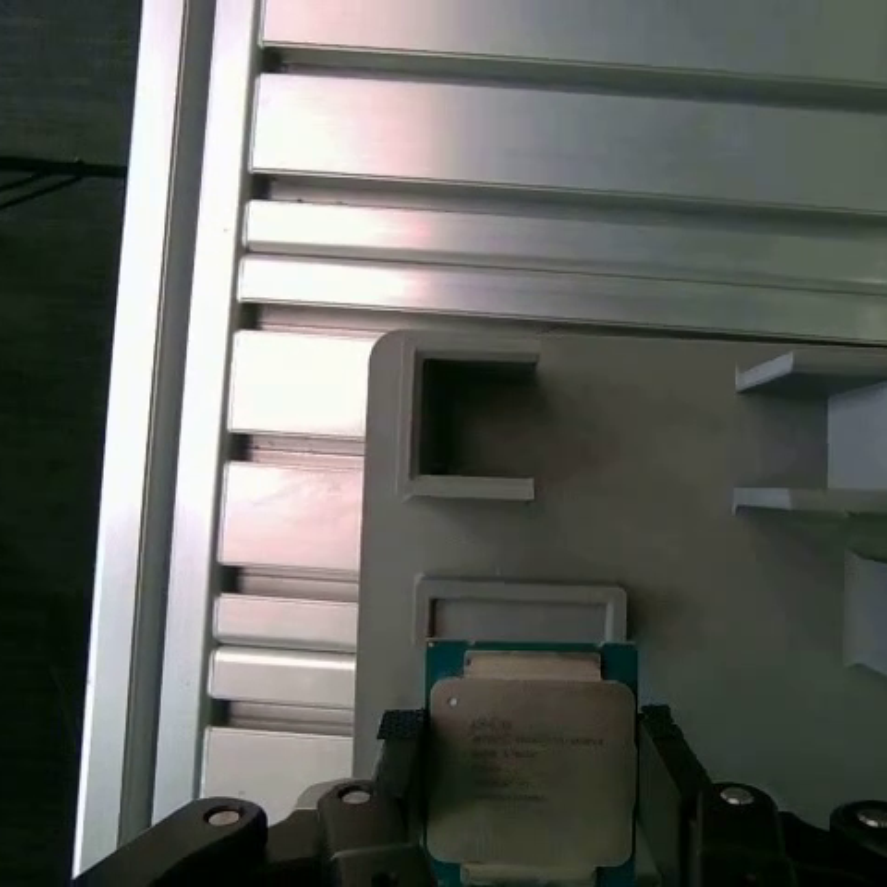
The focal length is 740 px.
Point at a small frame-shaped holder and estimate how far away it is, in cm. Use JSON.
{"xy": [845, 416], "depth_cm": 20.3}
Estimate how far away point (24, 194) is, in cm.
100.0
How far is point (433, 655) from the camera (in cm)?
16.3
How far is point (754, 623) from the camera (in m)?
0.211
